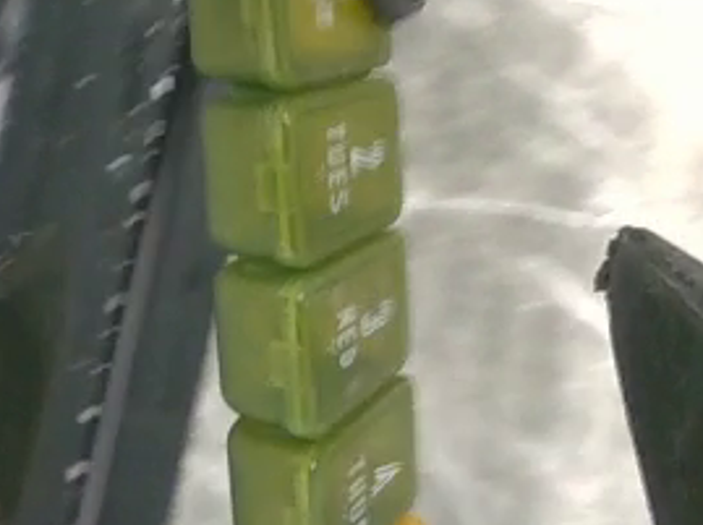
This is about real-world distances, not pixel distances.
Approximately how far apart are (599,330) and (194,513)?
0.157 meters

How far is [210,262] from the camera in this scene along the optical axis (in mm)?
382

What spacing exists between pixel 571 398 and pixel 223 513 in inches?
5.07

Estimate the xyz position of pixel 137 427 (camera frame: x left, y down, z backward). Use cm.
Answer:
(7.8, 5.9, -38.7)

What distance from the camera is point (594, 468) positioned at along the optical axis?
0.358 metres

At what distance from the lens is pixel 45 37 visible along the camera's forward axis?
0.379 meters

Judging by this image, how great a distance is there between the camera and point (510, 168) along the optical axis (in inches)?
14.08

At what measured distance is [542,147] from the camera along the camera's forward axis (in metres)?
0.356

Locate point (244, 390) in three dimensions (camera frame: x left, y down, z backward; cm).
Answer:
(1.8, 2.1, -17.9)

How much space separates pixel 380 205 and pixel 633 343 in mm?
62

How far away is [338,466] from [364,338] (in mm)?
22

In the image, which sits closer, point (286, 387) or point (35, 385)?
point (35, 385)

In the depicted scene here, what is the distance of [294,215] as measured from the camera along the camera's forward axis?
0.165 m

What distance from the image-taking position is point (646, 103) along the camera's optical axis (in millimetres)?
349

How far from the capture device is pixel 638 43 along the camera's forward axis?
0.349 m

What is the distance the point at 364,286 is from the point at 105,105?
0.736ft

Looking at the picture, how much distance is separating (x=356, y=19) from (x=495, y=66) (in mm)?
192

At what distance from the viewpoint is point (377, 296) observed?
0.187m

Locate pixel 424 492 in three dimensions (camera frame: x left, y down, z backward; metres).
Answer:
(-0.025, 0.078, -0.367)
